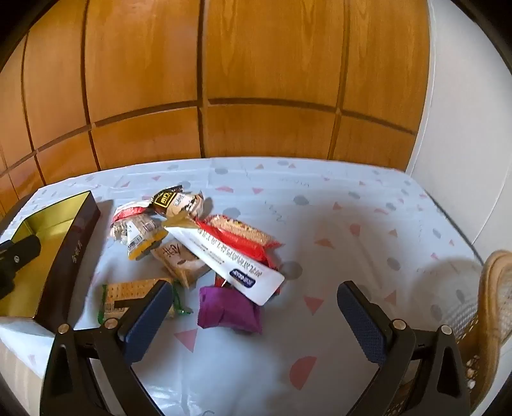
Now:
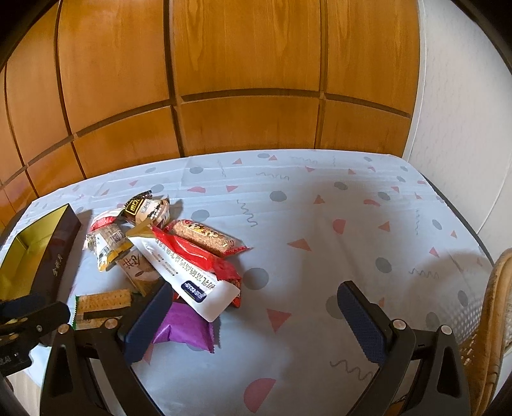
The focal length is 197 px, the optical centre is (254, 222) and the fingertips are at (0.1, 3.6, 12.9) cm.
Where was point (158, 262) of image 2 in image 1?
[203, 251]
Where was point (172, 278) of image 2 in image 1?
[219, 266]
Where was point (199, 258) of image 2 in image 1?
[246, 248]
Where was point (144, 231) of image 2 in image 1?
[183, 222]
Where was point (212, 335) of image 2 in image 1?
[259, 318]
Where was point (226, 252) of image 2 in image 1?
[265, 245]
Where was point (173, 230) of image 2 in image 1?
[211, 223]
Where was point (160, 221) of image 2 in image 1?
[195, 214]
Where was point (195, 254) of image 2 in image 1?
[241, 245]
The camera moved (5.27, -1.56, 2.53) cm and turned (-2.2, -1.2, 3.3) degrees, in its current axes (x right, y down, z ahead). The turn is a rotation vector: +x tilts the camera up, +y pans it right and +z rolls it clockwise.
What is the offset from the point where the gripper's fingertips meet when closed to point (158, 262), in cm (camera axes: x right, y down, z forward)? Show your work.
Same point in image 1: (203, 251)
Lens distortion: too large to triangulate
Depth by eye ≈ 19.5 cm
Right of the camera ≈ -10.5 cm
Down from the camera ≈ 4.3 cm
Offset = (right, down, depth) - fingertips = (-10.5, 4.3, 19.5) - (0.1, 3.6, 12.9) = (-10.6, 0.7, 6.6) cm
Would the fingertips close on that exact spot? no
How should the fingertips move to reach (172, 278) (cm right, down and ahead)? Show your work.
Same point in image 1: (219, 266)
Lens distortion: too large to triangulate
Depth by eye ≈ 18.3 cm
Right of the camera ≈ -8.4 cm
Down from the camera ≈ 5.7 cm
Offset = (right, down, depth) - fingertips = (-8.4, 5.7, 18.3) - (0.1, 3.6, 12.9) = (-8.5, 2.1, 5.4) cm
Would the fingertips close on that exact spot? no
